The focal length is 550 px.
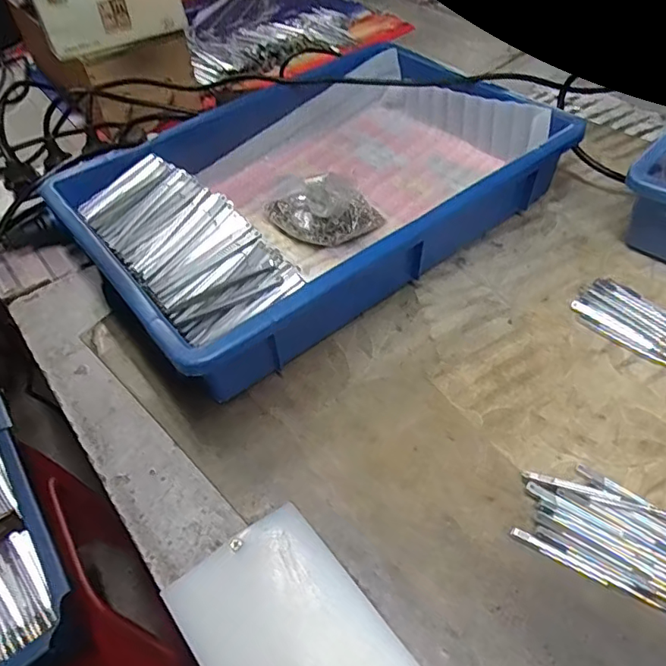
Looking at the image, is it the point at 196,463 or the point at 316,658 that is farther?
the point at 196,463

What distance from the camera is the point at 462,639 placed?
0.998 ft

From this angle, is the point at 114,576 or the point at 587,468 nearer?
the point at 587,468

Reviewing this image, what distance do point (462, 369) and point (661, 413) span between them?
140 mm

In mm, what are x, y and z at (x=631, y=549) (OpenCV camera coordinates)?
(177, 128, 324)

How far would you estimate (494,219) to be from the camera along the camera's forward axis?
500 millimetres

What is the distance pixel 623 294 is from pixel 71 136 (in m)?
0.576

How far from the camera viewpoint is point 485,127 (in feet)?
1.850

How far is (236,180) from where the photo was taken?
0.574 m

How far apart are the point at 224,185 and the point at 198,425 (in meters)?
0.276

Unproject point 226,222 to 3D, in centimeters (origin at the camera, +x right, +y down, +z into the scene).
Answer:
(-8.1, -8.4, 41.5)

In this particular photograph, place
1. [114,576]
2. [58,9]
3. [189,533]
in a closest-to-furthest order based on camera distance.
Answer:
[189,533] → [58,9] → [114,576]

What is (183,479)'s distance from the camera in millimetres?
377

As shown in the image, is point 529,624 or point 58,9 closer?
point 529,624

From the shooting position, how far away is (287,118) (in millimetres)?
596

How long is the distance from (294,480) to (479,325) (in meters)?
0.199

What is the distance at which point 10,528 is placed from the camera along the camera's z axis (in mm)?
452

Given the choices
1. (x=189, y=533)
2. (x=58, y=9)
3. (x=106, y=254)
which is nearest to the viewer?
(x=189, y=533)

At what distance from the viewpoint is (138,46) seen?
1.967 ft

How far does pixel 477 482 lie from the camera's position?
0.365 m

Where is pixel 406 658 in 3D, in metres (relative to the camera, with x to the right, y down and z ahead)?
(0.039, 0.175, 0.294)

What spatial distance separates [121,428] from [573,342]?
1.165 feet

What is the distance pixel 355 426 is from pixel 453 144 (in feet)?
1.173
